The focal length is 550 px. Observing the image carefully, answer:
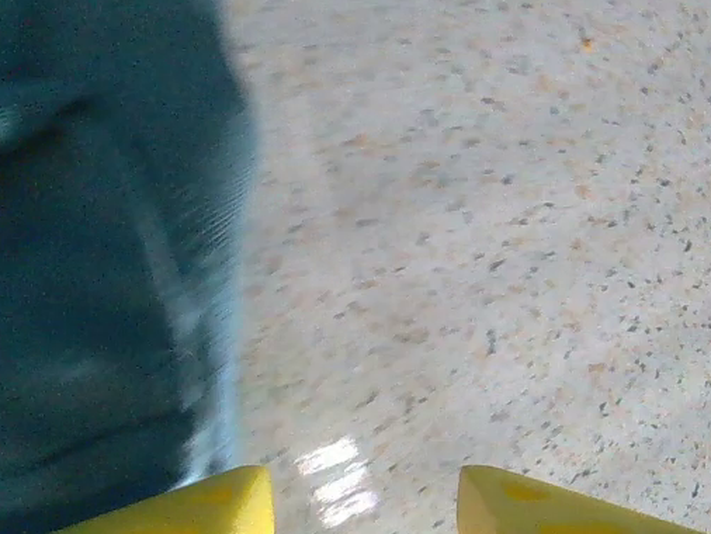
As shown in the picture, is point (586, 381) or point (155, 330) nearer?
point (155, 330)

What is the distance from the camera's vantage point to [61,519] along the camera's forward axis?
0.376 feet

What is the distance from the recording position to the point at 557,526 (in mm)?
69

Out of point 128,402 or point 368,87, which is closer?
point 128,402

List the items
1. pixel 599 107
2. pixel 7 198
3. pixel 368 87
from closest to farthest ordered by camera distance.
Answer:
pixel 7 198 < pixel 368 87 < pixel 599 107

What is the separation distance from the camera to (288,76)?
0.468 feet

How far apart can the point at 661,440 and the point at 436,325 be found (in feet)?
0.358

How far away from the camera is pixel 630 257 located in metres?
0.188

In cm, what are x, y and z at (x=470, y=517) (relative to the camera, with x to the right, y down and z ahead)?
(1.8, 4.0, 8.5)

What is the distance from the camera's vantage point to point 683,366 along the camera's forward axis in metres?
0.202

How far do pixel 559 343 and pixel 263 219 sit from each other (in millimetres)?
106

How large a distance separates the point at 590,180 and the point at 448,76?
0.196 ft

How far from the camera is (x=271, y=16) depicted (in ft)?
0.459

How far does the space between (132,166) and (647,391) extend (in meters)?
0.185

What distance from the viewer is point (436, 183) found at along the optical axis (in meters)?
0.160

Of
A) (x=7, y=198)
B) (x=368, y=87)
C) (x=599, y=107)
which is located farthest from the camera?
(x=599, y=107)

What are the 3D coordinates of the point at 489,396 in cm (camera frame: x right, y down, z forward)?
(4.3, 4.1, 17.4)

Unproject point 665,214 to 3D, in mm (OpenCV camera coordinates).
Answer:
(108, -18, 191)

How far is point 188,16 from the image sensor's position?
5.18 inches

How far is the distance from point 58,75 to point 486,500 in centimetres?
11.5

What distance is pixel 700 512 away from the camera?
21.4cm

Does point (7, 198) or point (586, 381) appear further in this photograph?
point (586, 381)

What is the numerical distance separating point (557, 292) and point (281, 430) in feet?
0.320
